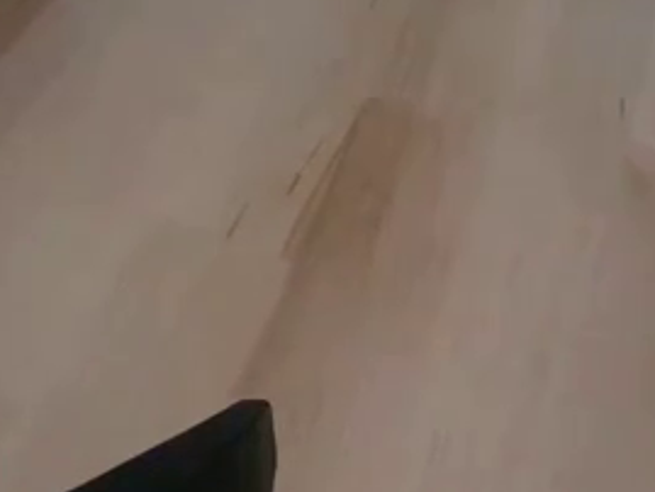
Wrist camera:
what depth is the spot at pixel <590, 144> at Around 28.1 centimetres
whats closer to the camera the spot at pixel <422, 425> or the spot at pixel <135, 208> The spot at pixel <422, 425>
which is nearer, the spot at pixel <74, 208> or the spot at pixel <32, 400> The spot at pixel <32, 400>
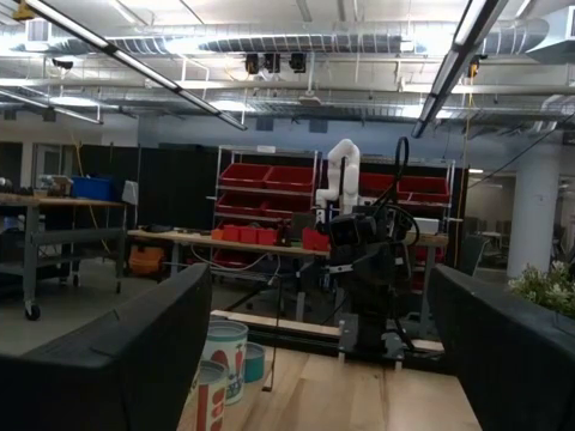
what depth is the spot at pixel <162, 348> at Around 7.3 centimetres
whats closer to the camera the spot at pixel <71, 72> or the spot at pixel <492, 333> The spot at pixel <492, 333>
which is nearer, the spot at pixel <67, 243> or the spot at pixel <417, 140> The spot at pixel <67, 243>
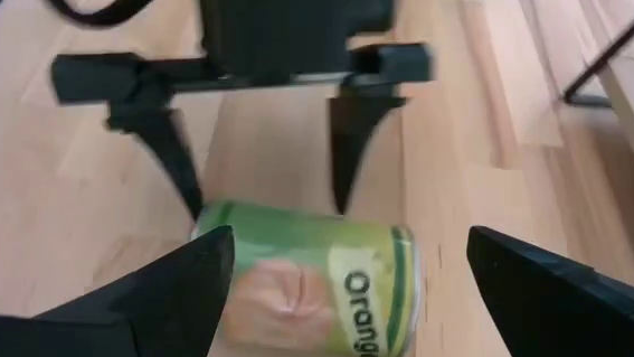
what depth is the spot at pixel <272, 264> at Around 15.6 centimetres
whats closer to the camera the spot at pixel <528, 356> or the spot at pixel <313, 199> The spot at pixel <528, 356>
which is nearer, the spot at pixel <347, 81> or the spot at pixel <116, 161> The spot at pixel <347, 81>
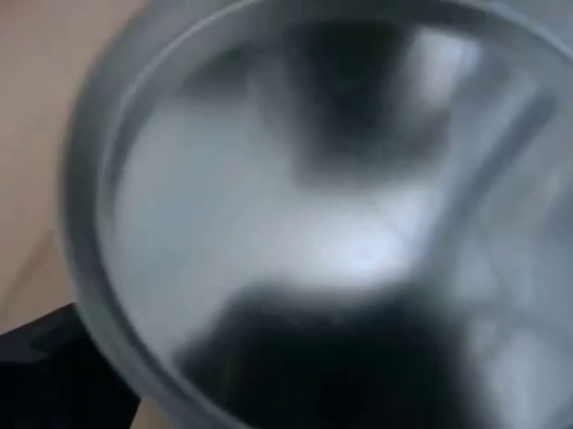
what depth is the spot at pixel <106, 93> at Around 17.4 centimetres
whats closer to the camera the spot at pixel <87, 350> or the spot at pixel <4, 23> The spot at pixel <87, 350>
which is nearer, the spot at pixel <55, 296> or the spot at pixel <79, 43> The spot at pixel <55, 296>
